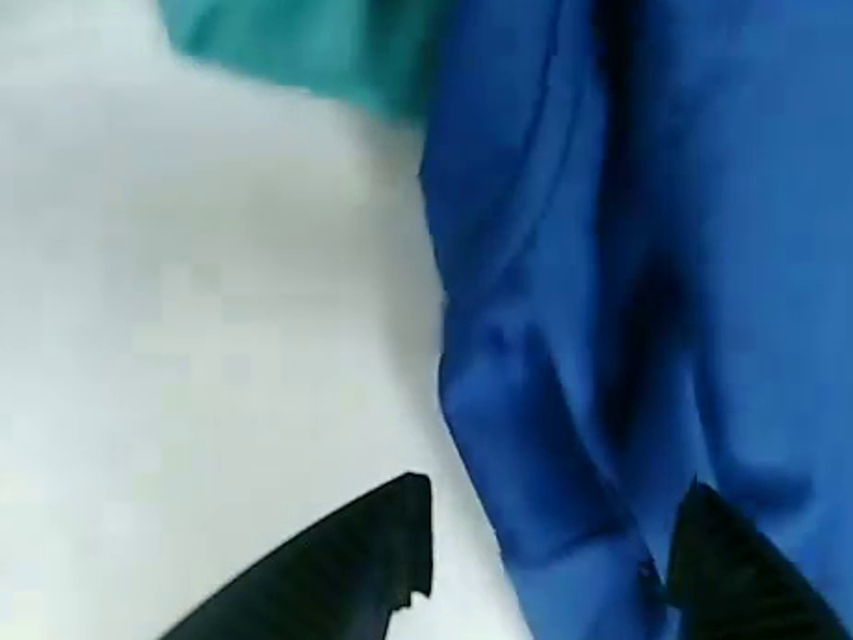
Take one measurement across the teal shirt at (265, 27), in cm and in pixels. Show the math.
Physical size ≈ 5.1 cm
Edge pixels: (166, 27), (437, 27)
Size in pixels = 437 - 166 = 271 px
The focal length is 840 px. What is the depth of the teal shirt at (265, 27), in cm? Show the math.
Depth = focal length · physical size / size in pixels = 840 · 5.1 / 271 = 15.8 cm
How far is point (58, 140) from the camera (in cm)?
16.1
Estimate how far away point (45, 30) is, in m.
0.16
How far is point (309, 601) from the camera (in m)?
0.10
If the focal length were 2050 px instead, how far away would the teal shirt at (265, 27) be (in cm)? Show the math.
Depth = focal length · physical size / size in pixels = 2050 · 5.1 / 271 = 38.6 cm
